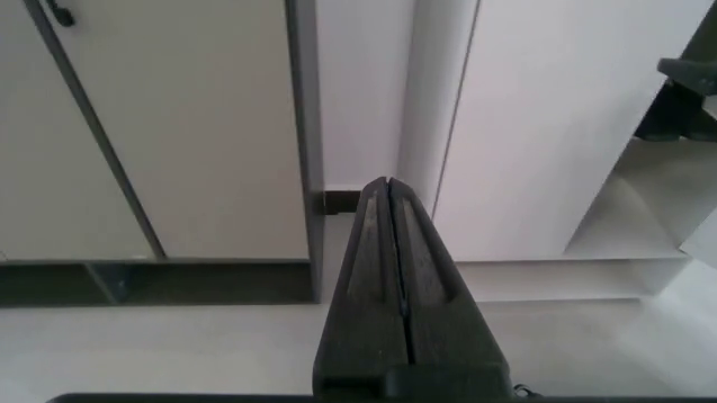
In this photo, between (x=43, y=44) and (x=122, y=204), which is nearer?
(x=43, y=44)

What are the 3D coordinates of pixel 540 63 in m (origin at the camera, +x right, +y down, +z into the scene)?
(0.139, -0.105, 0.280)

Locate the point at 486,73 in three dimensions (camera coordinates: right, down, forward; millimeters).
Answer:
(99, -98, 283)

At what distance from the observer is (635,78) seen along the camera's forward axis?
291mm

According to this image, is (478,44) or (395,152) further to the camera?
(395,152)

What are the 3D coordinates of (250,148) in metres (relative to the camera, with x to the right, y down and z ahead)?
(-0.093, -0.046, 0.318)

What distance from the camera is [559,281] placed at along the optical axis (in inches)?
19.82

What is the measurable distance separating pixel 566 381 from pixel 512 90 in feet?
1.17

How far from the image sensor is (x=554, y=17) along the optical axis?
25.9cm

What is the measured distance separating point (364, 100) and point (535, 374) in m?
0.40

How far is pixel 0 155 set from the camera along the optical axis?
31.4 cm

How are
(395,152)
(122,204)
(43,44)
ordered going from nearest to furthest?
1. (43,44)
2. (122,204)
3. (395,152)

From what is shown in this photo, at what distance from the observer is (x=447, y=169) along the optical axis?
0.34 meters

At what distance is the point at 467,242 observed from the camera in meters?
0.41

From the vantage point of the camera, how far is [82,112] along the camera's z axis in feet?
0.95

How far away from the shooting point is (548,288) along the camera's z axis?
49.8 centimetres

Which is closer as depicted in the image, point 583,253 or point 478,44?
point 478,44

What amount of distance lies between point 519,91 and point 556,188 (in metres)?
0.12

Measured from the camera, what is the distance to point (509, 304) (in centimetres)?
50.5

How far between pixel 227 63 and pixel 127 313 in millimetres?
375

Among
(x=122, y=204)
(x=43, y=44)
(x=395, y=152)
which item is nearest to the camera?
(x=43, y=44)

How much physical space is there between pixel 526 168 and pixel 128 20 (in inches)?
13.40

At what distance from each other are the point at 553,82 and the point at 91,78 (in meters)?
0.35
